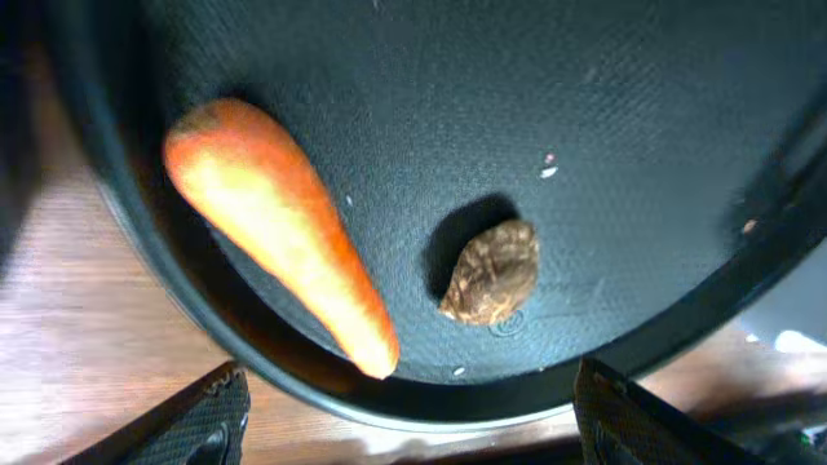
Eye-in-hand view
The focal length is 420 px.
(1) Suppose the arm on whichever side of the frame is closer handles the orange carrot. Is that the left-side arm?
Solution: yes
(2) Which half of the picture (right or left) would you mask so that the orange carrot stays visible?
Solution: right
